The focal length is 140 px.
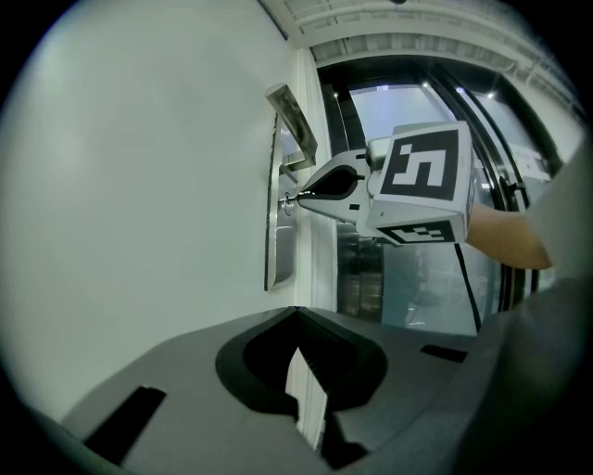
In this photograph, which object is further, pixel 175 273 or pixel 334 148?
pixel 334 148

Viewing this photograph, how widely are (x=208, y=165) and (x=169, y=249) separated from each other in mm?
81

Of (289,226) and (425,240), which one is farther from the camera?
(289,226)

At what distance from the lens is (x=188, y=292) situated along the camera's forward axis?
8.8 centimetres

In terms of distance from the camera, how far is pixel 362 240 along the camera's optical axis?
593mm

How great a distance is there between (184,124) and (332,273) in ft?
1.10

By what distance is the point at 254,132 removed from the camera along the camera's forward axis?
164mm

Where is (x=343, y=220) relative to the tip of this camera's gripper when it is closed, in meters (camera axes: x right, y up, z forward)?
(0.045, 0.072, 0.045)

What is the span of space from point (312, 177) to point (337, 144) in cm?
54.9

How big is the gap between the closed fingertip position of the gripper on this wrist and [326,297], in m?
0.19

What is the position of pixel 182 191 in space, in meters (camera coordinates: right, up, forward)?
(-0.089, 0.035, 0.088)

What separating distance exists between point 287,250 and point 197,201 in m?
0.14

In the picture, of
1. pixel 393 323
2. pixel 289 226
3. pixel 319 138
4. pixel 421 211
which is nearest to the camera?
pixel 421 211

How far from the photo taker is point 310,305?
9.26 inches

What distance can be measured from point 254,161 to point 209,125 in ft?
0.23

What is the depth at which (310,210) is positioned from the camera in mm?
192

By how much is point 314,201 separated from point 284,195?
52 mm

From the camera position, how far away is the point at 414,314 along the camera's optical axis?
454 millimetres

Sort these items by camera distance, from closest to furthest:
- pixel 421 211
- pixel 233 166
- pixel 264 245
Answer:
pixel 421 211 → pixel 233 166 → pixel 264 245

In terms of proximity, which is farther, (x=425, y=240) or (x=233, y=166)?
(x=233, y=166)

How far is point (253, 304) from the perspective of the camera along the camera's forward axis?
153mm

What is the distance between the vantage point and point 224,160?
0.409ft

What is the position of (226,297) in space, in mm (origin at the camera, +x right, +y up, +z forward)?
(-68, -59, 121)

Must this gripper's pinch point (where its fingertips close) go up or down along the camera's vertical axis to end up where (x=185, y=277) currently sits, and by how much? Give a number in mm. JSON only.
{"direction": "up", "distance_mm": 22}

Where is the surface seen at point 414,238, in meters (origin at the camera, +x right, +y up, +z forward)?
(0.099, -0.002, 0.097)

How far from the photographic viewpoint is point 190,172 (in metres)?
0.09

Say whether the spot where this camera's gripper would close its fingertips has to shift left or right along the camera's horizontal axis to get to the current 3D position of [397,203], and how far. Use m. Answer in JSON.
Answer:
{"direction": "right", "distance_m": 0.060}
